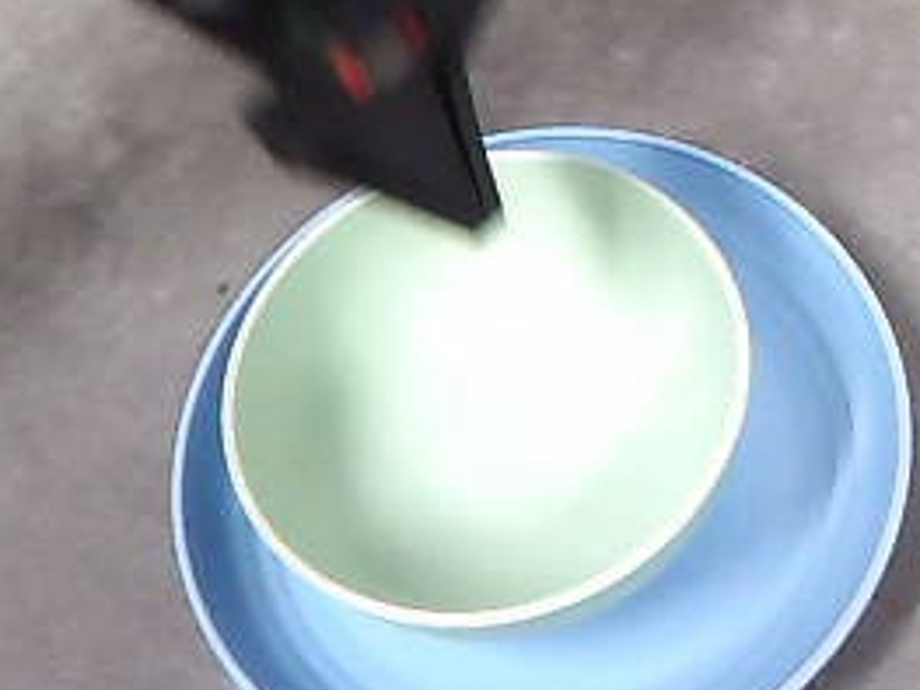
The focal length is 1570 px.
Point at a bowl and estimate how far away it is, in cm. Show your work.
Pixel: (484, 383)
Edges: (229, 388), (746, 388)
Size in the image = 746 - 229 = 517 px
Actual size ≈ 13.5 cm
Depth = focal length * actual size / size in the image = 1570 * 13.5 / 517 = 41.0 cm
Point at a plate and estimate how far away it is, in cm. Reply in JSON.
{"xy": [802, 502], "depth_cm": 42.1}
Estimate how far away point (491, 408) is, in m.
0.445
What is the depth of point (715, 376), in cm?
40.8
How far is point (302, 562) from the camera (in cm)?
38.7
